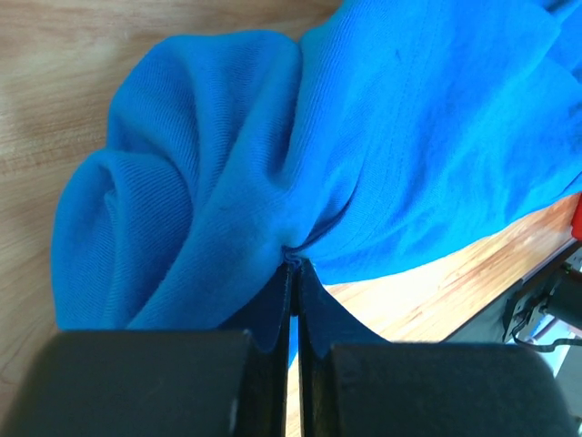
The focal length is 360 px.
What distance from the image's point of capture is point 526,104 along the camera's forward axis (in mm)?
186

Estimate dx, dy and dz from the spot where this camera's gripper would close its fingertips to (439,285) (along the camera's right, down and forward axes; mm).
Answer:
(110, 29, 121)

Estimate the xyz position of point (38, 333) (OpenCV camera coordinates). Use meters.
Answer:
(-0.082, 0.036, 0.111)

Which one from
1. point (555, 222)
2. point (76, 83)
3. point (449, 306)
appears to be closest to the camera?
point (76, 83)

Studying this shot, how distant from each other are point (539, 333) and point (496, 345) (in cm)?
56.6

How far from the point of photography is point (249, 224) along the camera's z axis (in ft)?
0.320

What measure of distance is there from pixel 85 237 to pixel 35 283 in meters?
0.025

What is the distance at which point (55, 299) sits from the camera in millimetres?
100

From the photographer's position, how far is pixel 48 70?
8.9cm

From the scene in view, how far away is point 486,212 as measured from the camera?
189 millimetres

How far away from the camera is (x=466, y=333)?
34.0 cm

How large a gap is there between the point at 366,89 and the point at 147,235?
8.3 centimetres

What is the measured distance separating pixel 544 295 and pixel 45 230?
48.8 centimetres

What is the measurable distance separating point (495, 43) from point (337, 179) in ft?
0.349

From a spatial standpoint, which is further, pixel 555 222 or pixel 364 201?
pixel 555 222

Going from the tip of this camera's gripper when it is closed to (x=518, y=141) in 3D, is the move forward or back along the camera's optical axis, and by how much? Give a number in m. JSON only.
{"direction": "forward", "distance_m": 0.044}

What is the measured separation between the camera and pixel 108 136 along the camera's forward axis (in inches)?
3.88

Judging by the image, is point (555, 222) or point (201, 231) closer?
point (201, 231)

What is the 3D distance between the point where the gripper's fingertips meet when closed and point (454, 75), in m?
0.107

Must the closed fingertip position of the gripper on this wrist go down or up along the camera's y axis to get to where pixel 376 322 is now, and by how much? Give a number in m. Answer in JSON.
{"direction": "down", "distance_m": 0.047}

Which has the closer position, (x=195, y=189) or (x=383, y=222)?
(x=195, y=189)

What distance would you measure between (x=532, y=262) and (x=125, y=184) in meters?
0.430

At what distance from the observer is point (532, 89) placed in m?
0.184

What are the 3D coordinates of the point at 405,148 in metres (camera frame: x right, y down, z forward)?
(0.042, -0.028, 0.139)

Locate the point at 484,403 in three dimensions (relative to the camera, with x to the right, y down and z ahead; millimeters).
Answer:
(16, 15, 29)

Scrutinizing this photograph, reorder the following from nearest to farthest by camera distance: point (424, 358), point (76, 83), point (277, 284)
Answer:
point (424, 358) < point (76, 83) < point (277, 284)

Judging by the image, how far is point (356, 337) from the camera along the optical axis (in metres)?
0.077
